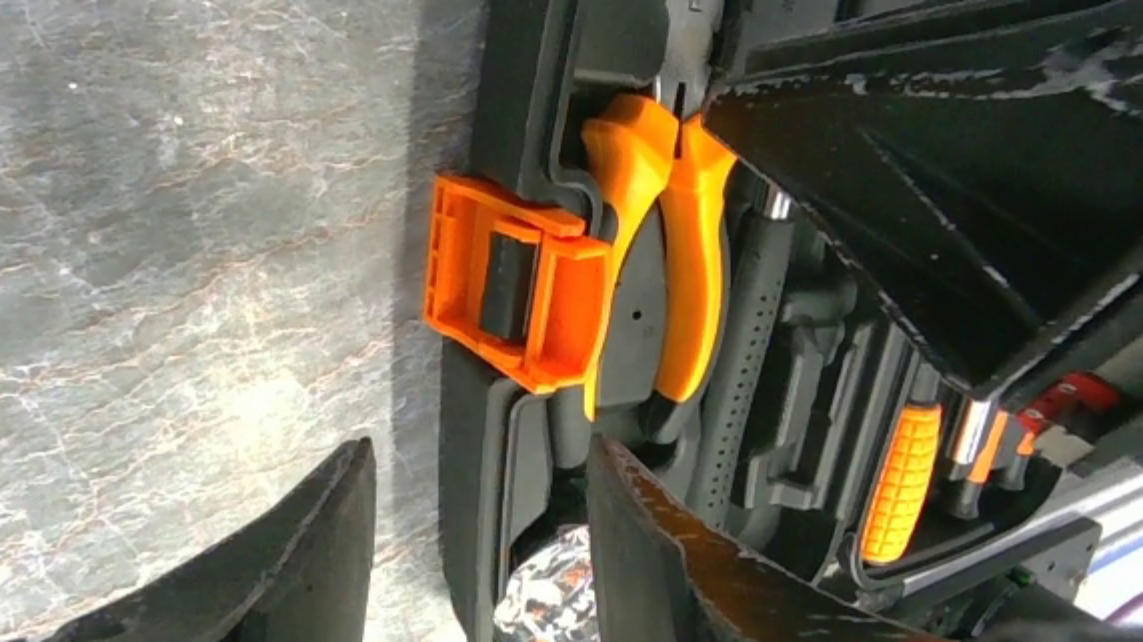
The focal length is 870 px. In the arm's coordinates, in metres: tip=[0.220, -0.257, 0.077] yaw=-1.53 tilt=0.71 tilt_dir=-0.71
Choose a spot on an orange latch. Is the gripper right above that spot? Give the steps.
Orange latch: at (545, 357)
Where the gripper would land: (333, 337)
Offset right in the picture: about 0.032 m
Offset up in the picture: about 0.004 m
Picture right, in the arm's axes = (cos(yaw), sin(yaw)) = (cos(-1.53), sin(-1.53)) = (0.041, -0.999)
Picture up, in the arm's axes = (-sin(yaw), cos(yaw)) = (0.999, 0.041)
Move = offset right * picture right + offset up * picture up = 0.032 * (0.041, -0.999) + 0.004 * (0.999, 0.041) = (0.005, -0.032) m
Goal = tip + move = (0.220, -0.257) + (0.005, -0.032) = (0.225, -0.289) m
Length of the move = sqrt(0.005^2 + (-0.032)^2) = 0.032 m
Lined up (within 0.02 m)? 0.032 >= 0.02, so no
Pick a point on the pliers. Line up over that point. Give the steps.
Pliers: at (657, 161)
Where the gripper would land: (333, 337)
Offset right in the picture: about 0.066 m
Offset up in the picture: about 0.040 m
Picture right, in the arm's axes = (cos(yaw), sin(yaw)) = (cos(-1.53), sin(-1.53)) = (0.041, -0.999)
Picture up, in the arm's axes = (-sin(yaw), cos(yaw)) = (0.999, 0.041)
Move = offset right * picture right + offset up * picture up = 0.066 * (0.041, -0.999) + 0.040 * (0.999, 0.041) = (0.043, -0.064) m
Goal = tip + move = (0.220, -0.257) + (0.043, -0.064) = (0.263, -0.321) m
Length of the move = sqrt(0.043^2 + (-0.064)^2) = 0.077 m
Lined up already (within 0.02 m)? 0.077 >= 0.02, so no
